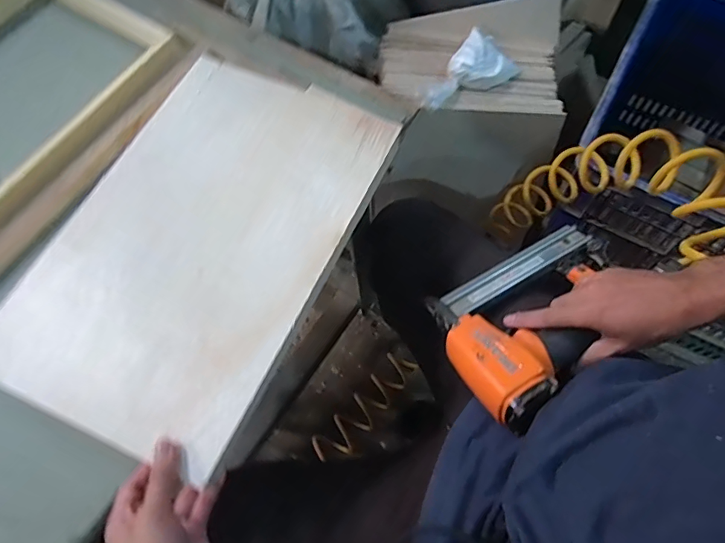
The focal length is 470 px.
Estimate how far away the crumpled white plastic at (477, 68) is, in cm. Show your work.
Edges: (487, 34), (430, 109)
Real size ≈ 13.2 cm
Size in pixels = √((487 − 430)² + (109 − 34)²) = 94 px
Distance = focal length × real size ÷ size in pixels = 470 × 13.2 ÷ 94 = 66.0 cm
